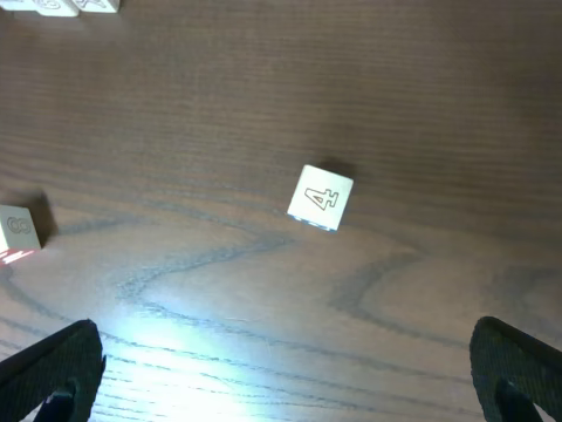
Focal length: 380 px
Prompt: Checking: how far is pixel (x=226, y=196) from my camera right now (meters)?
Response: 0.25 m

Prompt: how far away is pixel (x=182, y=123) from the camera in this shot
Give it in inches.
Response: 10 in

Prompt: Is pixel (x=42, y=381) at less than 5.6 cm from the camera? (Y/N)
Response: N

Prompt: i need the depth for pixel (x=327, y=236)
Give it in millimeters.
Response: 241 mm

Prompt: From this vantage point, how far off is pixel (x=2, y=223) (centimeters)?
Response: 23 cm

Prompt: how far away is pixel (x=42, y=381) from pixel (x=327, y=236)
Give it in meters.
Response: 0.18 m

